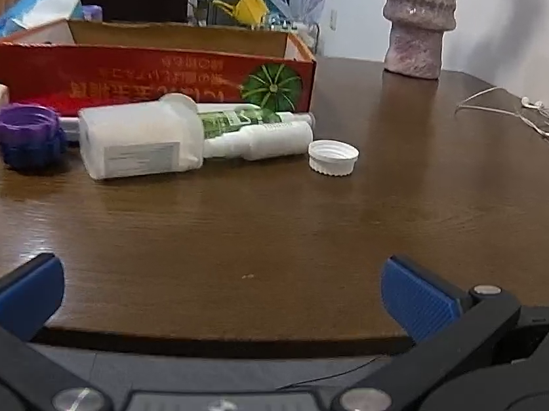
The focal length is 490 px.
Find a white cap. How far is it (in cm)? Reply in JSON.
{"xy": [332, 157], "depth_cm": 38.5}
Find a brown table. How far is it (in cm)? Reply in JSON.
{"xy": [288, 227], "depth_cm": 30.3}
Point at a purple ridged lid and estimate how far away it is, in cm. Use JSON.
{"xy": [27, 134], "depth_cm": 33.6}
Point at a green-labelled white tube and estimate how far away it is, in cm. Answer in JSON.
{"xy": [257, 130], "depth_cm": 39.6}
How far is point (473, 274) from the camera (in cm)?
25.8
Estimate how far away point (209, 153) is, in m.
0.376
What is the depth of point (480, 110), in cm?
64.6
